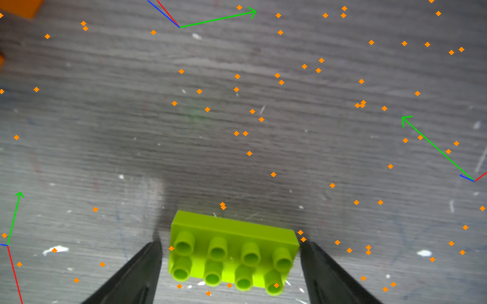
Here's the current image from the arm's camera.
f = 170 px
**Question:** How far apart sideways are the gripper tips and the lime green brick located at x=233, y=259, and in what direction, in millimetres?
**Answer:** 2 mm to the left, roughly.

